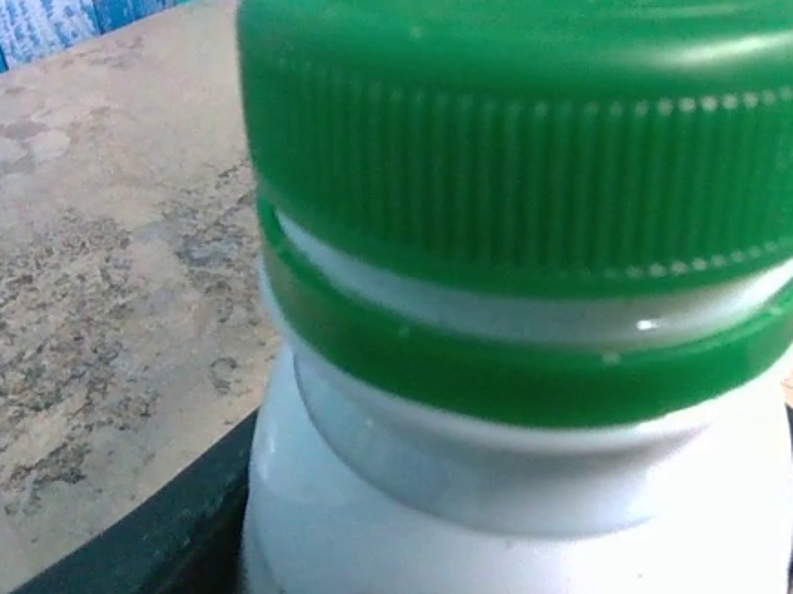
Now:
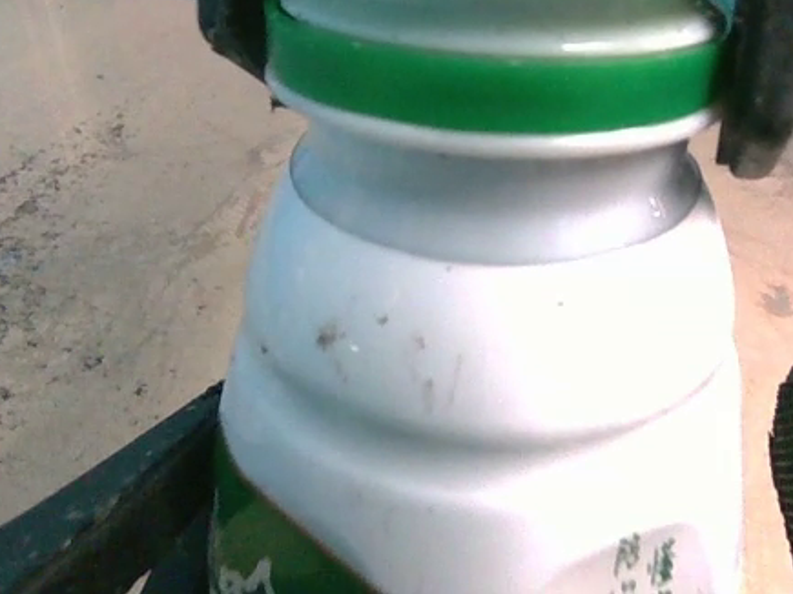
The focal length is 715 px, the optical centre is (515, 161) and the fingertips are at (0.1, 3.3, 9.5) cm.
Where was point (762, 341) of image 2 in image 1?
out of view
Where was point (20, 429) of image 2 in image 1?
[245, 396]
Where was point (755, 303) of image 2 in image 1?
out of view
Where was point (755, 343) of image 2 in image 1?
out of view
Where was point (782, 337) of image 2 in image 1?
out of view
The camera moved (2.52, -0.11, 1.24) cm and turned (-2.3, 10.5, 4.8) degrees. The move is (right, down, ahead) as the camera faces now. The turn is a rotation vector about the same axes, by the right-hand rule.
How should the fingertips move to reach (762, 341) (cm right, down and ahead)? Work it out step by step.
Same point in image 1: out of view, so can't triangulate
Depth ≈ 29.8 cm
Right of the camera = (x − centre x) × depth / focal length = (762 − 515) × 29.8 / 715 = 10.3 cm
Down from the camera = (y − centre y) × depth / focal length = (341 − 161) × 29.8 / 715 = 7.5 cm
From the fingertips = (right, down, depth) − fingertips = (10.3, 7.5, 29.8) − (0.1, 3.3, 9.5) = (10.2, 4.2, 20.3) cm
Between the fingers? no
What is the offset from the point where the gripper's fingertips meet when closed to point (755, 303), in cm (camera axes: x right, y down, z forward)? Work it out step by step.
Same point in image 1: out of view, so can't triangulate
Depth ≈ 31.9 cm
Right of the camera = (x − centre x) × depth / focal length = (755 − 515) × 31.9 / 715 = 10.7 cm
Down from the camera = (y − centre y) × depth / focal length = (303 − 161) × 31.9 / 715 = 6.3 cm
From the fingertips = (right, down, depth) − fingertips = (10.7, 6.3, 31.9) − (0.1, 3.3, 9.5) = (10.6, 3.0, 22.4) cm
Between the fingers? no
